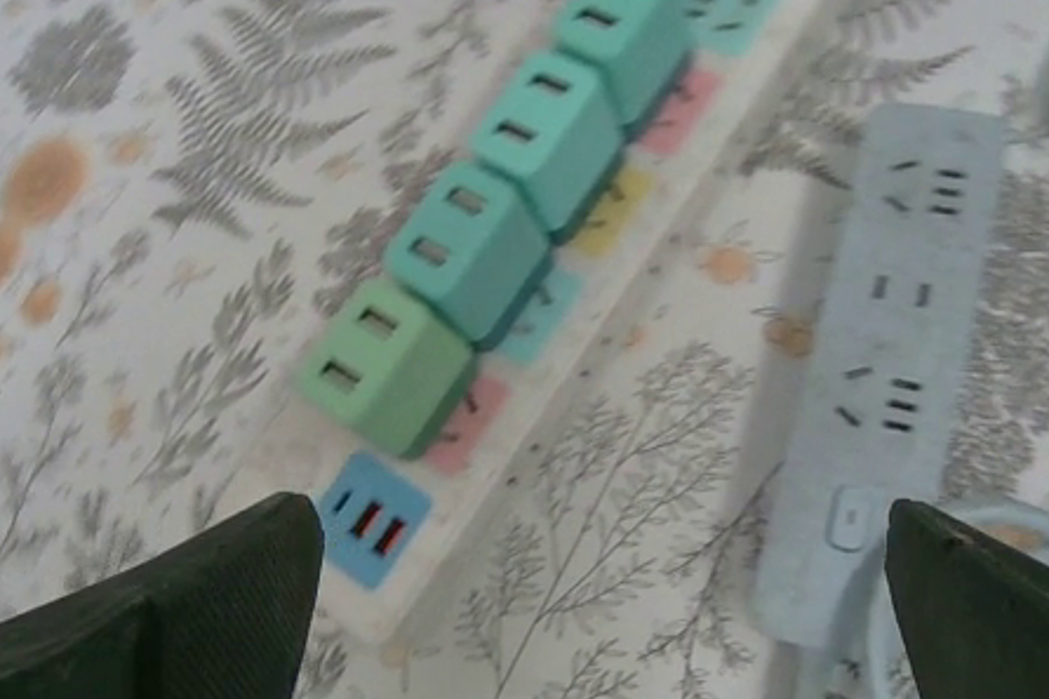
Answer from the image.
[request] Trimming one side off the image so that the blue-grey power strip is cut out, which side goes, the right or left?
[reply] Right.
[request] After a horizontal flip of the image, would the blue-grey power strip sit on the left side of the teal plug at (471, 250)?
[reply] Yes.
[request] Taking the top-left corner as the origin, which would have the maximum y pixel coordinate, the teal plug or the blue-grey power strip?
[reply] The blue-grey power strip.
